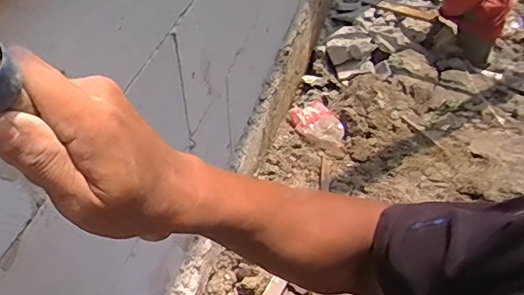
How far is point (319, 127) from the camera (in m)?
1.37
